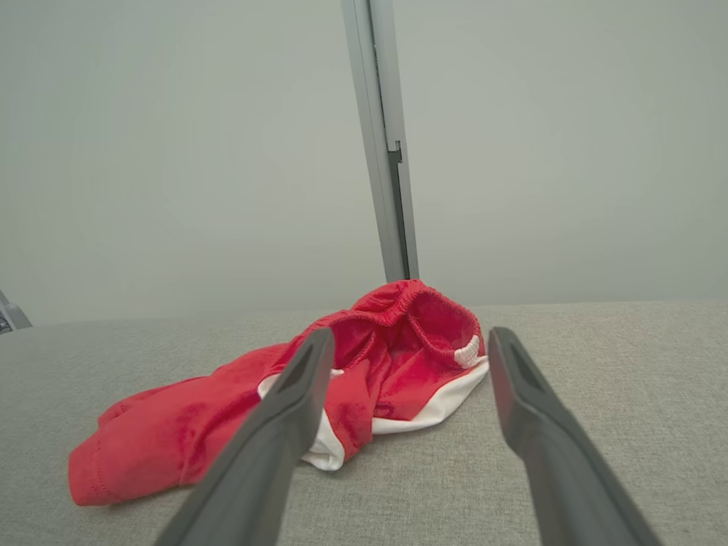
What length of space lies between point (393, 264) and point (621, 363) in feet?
1.65

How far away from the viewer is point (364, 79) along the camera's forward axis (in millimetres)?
625

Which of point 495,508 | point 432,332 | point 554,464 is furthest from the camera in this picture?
point 432,332

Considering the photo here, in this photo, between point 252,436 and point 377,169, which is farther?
point 377,169

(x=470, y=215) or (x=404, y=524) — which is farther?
(x=470, y=215)

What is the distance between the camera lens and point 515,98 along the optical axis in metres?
0.57

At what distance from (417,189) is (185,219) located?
1.529 ft

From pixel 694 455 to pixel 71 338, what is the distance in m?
0.64

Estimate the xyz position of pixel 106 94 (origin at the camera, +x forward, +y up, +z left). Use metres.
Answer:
(0.734, 0.311, 0.450)

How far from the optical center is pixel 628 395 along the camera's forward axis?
24.8cm

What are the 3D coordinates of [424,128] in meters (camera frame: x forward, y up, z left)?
(0.629, 0.231, -0.097)

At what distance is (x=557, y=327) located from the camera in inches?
13.77

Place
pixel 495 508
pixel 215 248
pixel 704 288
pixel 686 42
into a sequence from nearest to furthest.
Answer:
pixel 495 508 < pixel 686 42 < pixel 704 288 < pixel 215 248

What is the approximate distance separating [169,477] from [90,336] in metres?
0.35

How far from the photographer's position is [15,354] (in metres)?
0.48

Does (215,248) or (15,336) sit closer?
(15,336)

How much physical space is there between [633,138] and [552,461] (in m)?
0.66

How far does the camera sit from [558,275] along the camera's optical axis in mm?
671

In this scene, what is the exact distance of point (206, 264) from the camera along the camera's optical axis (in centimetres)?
84.8

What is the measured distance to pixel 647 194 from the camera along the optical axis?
577 mm

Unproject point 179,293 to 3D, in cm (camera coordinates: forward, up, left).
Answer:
(90.1, -4.8, 41.1)

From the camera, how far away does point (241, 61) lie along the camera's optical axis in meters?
0.66

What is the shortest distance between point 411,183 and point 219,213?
1.247 feet
